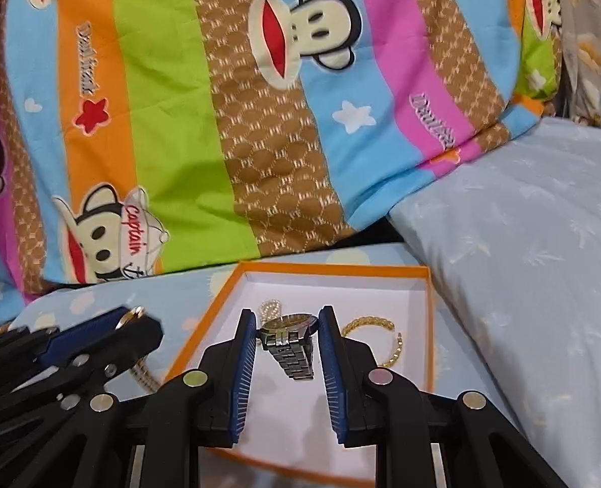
the tray at [206, 321] or the silver watch at [291, 328] farther away = tray
point [460, 124] camera range (cm) = 44.2
point [370, 355] vs point [419, 163] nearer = point [370, 355]
point [454, 187] depth from viewpoint (cm) = 38.4
point [185, 167] depth value (cm) = 43.2
point [496, 25] camera range (cm) = 42.5
point [69, 42] depth value (cm) = 36.5
Distance (point [69, 42], the silver watch at [291, 328]) (cm) = 63.5
